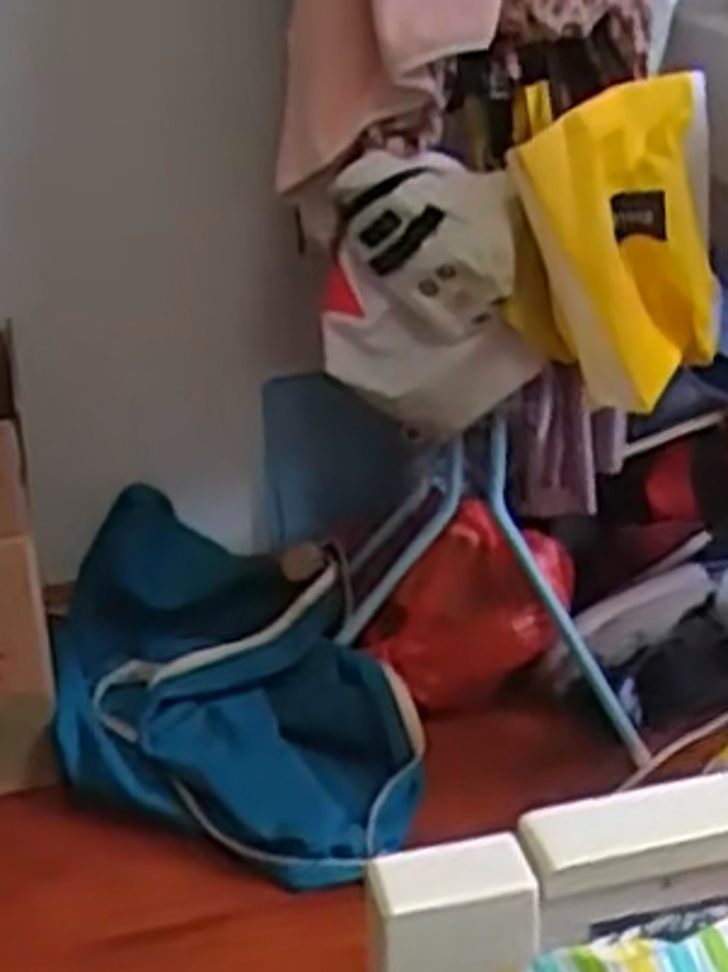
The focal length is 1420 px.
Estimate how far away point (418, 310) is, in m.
1.51
